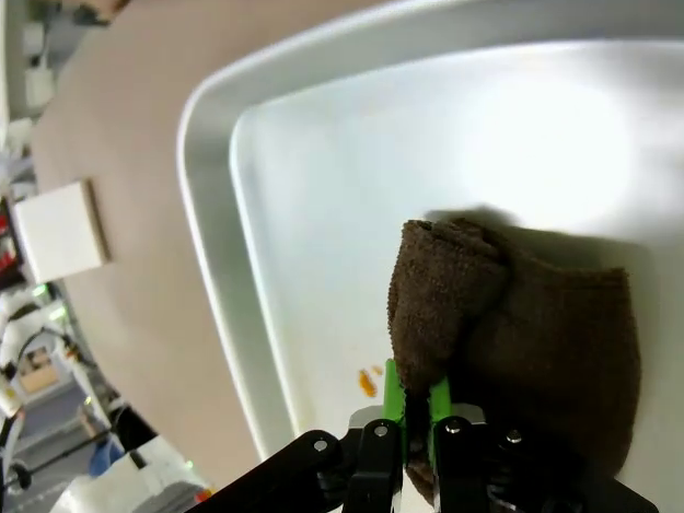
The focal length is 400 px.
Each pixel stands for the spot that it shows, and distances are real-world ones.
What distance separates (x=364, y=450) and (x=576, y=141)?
107mm

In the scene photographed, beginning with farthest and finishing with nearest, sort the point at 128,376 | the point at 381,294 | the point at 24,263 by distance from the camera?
the point at 24,263 > the point at 128,376 > the point at 381,294

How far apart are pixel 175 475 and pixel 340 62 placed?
893 mm

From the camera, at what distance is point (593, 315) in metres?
0.104

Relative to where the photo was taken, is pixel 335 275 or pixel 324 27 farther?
pixel 335 275

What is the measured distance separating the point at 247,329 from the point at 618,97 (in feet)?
0.719

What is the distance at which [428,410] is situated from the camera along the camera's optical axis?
0.386ft

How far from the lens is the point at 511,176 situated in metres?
0.122

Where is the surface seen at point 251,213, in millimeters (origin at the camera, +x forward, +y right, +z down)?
(214, -50, -24)

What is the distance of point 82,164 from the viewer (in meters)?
0.399

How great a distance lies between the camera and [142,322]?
1.338 feet

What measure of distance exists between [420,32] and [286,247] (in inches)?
4.90

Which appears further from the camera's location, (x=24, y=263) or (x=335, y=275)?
(x=24, y=263)

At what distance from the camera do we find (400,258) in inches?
5.09

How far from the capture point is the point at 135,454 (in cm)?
71.0

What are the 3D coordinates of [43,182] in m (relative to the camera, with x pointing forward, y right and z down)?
(0.622, -0.586, -0.152)

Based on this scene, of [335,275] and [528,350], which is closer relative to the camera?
[528,350]

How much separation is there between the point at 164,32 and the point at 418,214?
209 millimetres

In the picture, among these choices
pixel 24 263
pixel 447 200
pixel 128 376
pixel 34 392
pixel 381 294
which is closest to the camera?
pixel 447 200

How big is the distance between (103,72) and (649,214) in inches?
15.87

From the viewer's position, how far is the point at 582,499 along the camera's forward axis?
64 millimetres

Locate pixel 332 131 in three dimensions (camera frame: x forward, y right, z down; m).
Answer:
(0.162, -0.004, -0.052)

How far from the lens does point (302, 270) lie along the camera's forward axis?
20.2 centimetres
